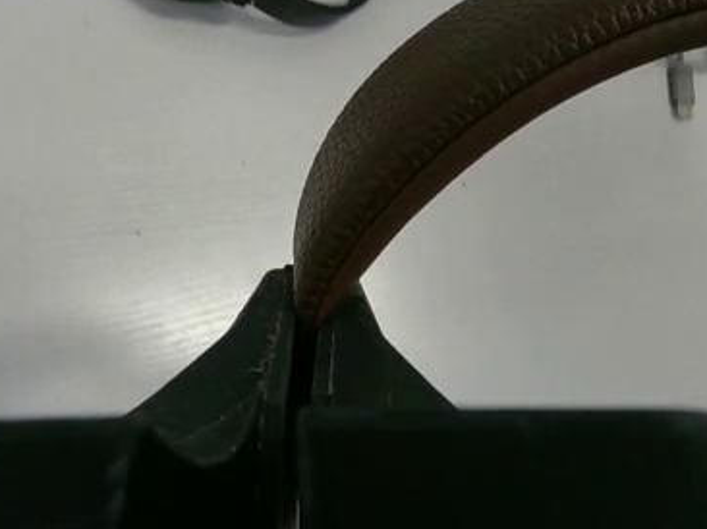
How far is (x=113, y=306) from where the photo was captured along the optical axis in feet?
1.230

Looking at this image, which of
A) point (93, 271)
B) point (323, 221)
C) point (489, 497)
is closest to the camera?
point (489, 497)

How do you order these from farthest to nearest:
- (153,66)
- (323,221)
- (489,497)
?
(153,66) > (323,221) > (489,497)

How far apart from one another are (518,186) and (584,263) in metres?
0.072

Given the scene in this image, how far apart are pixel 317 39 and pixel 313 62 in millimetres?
17

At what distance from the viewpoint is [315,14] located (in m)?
0.432

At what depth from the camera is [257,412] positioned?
0.082m

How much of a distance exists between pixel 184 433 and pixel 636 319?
1.676 ft

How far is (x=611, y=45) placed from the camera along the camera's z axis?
10.1cm

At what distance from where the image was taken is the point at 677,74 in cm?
61.1

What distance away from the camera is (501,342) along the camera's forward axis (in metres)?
0.478

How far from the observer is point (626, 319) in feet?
1.745

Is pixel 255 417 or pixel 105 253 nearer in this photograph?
pixel 255 417

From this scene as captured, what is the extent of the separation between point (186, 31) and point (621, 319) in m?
0.346

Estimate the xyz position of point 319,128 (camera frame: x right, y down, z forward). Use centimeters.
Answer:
(-2.0, -8.2, 45.0)

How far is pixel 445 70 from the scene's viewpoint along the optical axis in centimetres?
10.9

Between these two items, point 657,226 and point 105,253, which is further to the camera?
point 657,226

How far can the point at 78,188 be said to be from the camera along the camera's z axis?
1.238ft

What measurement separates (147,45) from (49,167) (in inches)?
3.52

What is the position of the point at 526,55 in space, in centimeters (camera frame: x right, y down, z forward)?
(2.4, -2.9, 10.3)

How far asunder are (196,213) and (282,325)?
303 millimetres

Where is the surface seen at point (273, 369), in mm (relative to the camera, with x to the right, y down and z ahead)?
(-10, 13, 96)
